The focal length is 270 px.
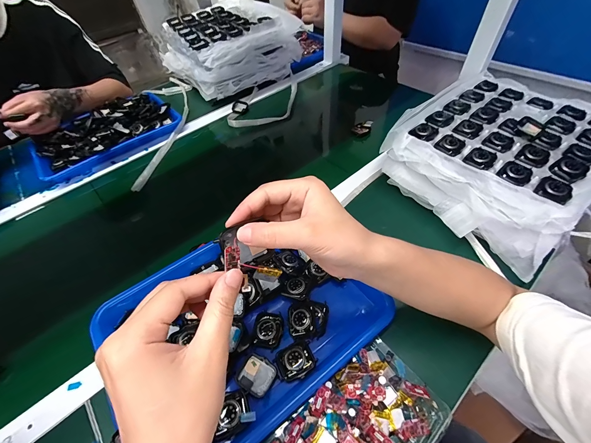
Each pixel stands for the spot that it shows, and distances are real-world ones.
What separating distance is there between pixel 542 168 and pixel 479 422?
57.9cm

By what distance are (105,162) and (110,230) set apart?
17.92 inches

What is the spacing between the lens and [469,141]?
1.401 ft

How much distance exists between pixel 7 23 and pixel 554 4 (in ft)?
4.540

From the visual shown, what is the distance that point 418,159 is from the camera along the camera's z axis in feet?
1.440

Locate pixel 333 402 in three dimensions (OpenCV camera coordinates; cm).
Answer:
(4.1, 19.3, 28.6)

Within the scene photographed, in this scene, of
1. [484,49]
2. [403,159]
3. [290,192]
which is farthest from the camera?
[484,49]

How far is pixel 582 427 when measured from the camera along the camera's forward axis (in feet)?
0.660

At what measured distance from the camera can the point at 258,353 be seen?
0.328 metres

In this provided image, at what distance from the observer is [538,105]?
46.2cm

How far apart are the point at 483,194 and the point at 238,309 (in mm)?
384

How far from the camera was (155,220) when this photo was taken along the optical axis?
1.099m

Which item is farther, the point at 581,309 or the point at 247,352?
the point at 581,309

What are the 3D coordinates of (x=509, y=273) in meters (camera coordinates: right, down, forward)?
(0.305, 0.074, 0.382)

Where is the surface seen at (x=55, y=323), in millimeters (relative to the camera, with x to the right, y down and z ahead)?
(-686, 292, 769)

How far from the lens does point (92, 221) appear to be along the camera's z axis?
929mm

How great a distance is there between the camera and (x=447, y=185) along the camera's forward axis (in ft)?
1.394

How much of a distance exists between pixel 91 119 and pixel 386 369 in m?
0.843

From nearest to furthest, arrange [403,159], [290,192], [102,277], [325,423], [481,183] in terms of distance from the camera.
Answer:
[290,192] < [325,423] < [481,183] < [403,159] < [102,277]

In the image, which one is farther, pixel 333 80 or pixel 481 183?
pixel 333 80

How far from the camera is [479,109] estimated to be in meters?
0.475

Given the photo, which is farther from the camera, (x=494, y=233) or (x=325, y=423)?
(x=494, y=233)

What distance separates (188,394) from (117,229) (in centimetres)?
104.8
